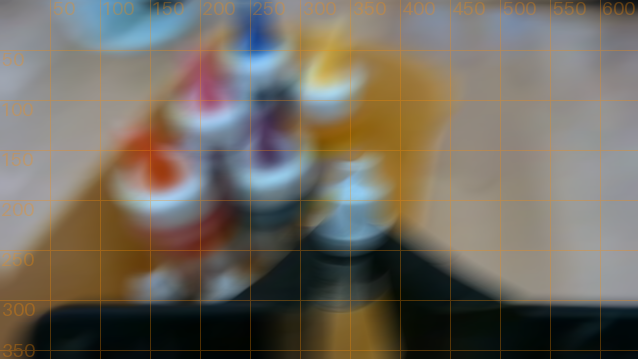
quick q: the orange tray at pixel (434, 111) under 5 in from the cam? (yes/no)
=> No.
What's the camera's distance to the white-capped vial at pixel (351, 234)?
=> 3.6 in.
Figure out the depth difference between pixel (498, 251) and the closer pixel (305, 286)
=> 5.7 in.
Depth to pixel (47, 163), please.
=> 8.8 in.
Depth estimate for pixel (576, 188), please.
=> 9.5 in.
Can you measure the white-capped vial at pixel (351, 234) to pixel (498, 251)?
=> 6.4 in.
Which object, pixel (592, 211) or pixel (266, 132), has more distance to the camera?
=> Pixel (592, 211).
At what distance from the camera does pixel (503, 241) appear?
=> 8.4 in.
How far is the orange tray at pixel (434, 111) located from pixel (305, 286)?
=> 5.9 in.
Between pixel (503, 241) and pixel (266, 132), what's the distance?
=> 7.2 in.
